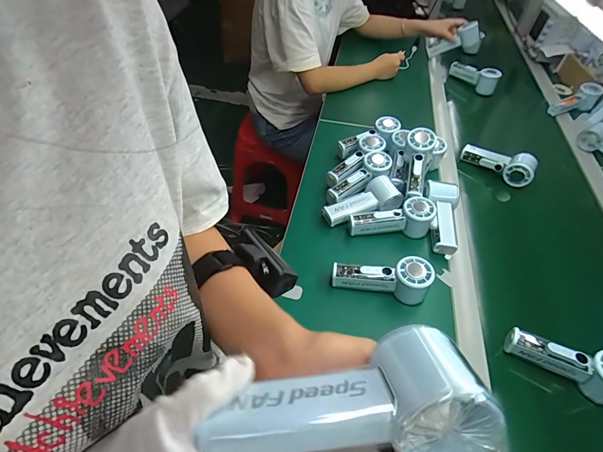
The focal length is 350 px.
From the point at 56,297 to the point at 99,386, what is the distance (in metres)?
0.052

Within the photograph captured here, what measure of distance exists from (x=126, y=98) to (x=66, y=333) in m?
0.124

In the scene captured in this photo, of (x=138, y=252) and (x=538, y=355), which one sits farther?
(x=538, y=355)

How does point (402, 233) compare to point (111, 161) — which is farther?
point (402, 233)

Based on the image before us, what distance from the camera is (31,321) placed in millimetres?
158

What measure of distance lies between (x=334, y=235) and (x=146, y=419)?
0.523 meters

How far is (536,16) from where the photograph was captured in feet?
3.846

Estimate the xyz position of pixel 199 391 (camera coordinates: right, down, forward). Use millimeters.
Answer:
(-52, 85, 181)

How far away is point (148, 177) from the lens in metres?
0.202

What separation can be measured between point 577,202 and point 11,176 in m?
1.094

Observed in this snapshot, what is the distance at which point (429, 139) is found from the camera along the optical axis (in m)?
0.692

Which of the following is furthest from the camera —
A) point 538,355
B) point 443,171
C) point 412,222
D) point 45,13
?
point 443,171

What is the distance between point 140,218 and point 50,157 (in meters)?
0.050

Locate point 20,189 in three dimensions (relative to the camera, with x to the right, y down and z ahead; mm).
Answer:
(-127, -16, 159)

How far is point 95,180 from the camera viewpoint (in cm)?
17.9

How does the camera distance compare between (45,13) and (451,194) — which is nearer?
(45,13)

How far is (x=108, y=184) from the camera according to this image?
0.598 ft

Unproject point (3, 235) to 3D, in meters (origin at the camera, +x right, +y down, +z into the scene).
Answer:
(-0.131, 0.004, 0.154)

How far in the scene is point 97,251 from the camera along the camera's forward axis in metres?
0.178

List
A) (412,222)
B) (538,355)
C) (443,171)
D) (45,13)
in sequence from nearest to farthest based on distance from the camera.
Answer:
1. (45,13)
2. (538,355)
3. (412,222)
4. (443,171)

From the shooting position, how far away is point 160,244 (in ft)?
0.678

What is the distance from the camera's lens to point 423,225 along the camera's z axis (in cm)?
64.9

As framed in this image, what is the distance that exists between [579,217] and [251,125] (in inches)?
39.57
